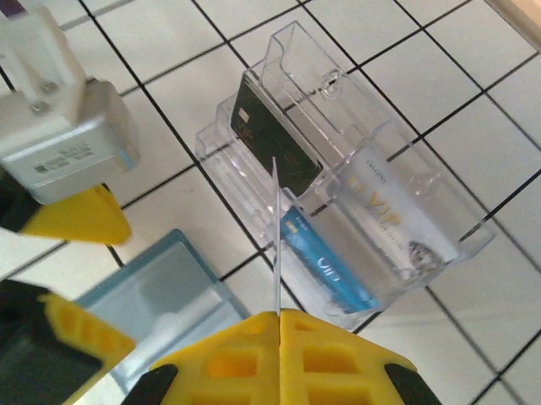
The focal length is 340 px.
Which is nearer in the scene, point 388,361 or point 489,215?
point 388,361

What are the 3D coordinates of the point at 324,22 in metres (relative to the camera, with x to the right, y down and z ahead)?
(0.059, -0.202, 0.365)

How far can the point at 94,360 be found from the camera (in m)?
0.135

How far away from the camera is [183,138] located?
309 millimetres

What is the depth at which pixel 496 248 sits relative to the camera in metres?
0.306

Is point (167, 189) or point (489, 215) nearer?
point (167, 189)

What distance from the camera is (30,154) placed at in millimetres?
118

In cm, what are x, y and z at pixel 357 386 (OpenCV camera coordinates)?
(1.5, 3.1, 5.7)

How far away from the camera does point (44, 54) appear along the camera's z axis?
11.6 cm

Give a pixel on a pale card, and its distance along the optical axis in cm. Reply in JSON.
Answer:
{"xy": [389, 214], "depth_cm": 22.3}

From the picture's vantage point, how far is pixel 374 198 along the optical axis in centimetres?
22.6

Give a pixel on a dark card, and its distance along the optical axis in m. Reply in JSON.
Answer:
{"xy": [271, 139], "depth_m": 0.251}

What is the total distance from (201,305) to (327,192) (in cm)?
13.1

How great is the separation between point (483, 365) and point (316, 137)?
0.239 meters

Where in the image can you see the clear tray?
(292, 46)

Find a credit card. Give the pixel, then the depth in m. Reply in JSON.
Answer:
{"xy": [319, 256], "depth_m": 0.253}

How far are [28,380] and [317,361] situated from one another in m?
0.113

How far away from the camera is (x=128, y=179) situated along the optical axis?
29.3 cm

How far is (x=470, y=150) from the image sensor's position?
33.4cm

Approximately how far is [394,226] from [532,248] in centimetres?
18.5
